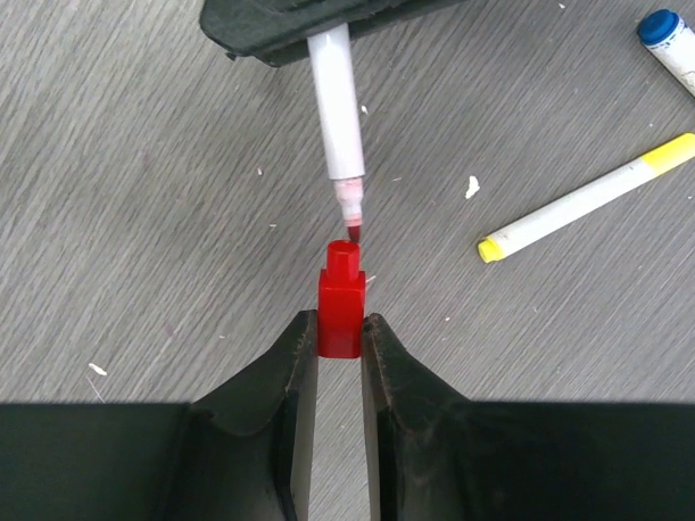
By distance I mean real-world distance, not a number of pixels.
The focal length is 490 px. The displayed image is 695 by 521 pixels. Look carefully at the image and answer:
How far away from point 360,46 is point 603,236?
0.16 m

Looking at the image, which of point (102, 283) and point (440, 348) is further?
point (440, 348)

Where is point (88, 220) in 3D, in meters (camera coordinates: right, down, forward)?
(-0.100, -0.016, 0.189)

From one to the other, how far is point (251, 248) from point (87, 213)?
2.55 inches

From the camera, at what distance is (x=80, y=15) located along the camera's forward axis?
6.49 inches

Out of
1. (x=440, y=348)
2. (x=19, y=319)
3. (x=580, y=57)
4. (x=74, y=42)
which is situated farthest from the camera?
(x=440, y=348)

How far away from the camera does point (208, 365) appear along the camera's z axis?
22.5cm

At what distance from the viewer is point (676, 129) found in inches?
9.61

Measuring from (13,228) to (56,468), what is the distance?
0.616 ft

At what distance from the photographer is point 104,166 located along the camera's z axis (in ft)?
0.60

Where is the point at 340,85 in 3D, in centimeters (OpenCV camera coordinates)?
(-0.2, -3.9, 11.1)

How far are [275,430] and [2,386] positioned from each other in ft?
0.65

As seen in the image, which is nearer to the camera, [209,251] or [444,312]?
[209,251]

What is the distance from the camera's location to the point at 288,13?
10.4cm

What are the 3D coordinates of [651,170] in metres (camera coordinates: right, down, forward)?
(0.147, -0.044, 0.237)

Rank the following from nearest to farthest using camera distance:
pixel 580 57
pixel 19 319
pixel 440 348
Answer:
pixel 19 319, pixel 580 57, pixel 440 348

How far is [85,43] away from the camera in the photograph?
0.552ft

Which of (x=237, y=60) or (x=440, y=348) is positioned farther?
(x=440, y=348)

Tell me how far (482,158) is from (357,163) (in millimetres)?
122

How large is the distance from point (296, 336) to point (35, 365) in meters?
0.15

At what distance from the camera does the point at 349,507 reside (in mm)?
282

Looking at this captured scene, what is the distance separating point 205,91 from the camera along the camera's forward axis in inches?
7.23

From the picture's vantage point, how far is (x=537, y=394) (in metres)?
0.29
